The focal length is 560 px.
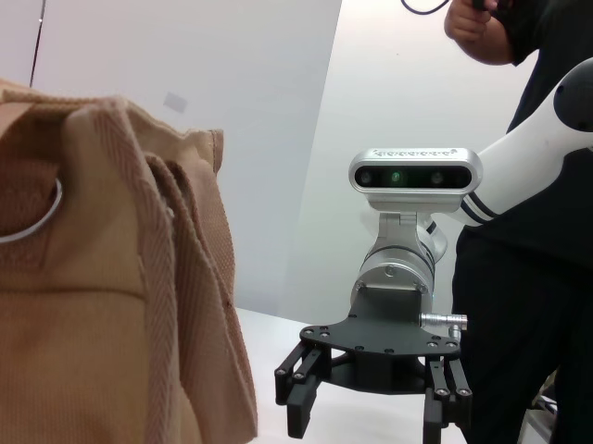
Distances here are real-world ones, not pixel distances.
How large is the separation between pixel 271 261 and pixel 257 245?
32 millimetres

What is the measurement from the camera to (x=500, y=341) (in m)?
0.940

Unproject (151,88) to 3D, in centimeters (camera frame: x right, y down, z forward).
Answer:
(-19.2, -18.9, 78.5)

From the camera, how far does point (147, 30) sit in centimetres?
77.5

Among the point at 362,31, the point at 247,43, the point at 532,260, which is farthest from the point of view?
the point at 362,31

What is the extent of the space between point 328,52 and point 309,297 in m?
1.376

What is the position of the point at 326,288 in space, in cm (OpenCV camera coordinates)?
(13.2, 23.2, 204.6)

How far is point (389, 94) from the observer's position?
6.337 ft

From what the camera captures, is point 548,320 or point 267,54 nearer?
point 267,54

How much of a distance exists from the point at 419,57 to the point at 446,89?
14.1cm

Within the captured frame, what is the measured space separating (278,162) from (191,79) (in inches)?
6.53

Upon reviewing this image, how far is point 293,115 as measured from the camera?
2.604ft

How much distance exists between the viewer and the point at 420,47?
190.8 centimetres

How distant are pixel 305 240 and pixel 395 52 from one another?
0.712 metres

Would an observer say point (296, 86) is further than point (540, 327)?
No

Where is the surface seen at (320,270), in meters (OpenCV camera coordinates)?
(0.108, 0.167, 2.030)

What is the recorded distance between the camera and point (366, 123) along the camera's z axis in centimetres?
194.2

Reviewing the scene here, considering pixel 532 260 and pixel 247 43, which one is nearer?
pixel 247 43

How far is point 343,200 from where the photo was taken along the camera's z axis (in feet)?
6.530

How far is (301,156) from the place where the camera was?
2.637ft

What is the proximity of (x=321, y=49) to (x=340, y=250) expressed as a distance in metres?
1.297

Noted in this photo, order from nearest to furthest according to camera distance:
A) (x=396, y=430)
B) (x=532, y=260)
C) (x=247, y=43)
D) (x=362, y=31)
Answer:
1. (x=396, y=430)
2. (x=247, y=43)
3. (x=532, y=260)
4. (x=362, y=31)

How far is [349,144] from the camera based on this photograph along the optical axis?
6.414 feet
